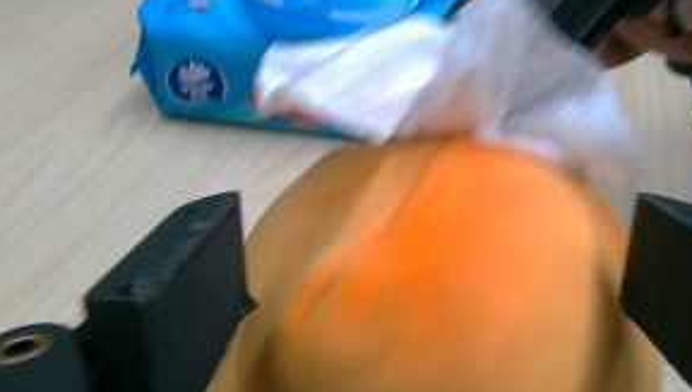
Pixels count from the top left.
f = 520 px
<question>Which one is deeper in the image, the spot at pixel x=397, y=277 or the spot at pixel x=140, y=196?</question>
<answer>the spot at pixel x=140, y=196</answer>
<question>Along the viewing direction, how far away is the spot at pixel x=503, y=181?</question>
<answer>approx. 10.8 centimeters</answer>
<question>What's the camera's distance to the spot at pixel x=580, y=152?</question>
<answer>approx. 12.0 centimeters</answer>
<question>depth check: the spot at pixel x=231, y=164 vs the spot at pixel x=347, y=246, which is farther</question>
<answer>the spot at pixel x=231, y=164</answer>
<question>What's the depth to the spot at pixel x=402, y=143?</question>
<answer>approx. 11.7 centimeters</answer>
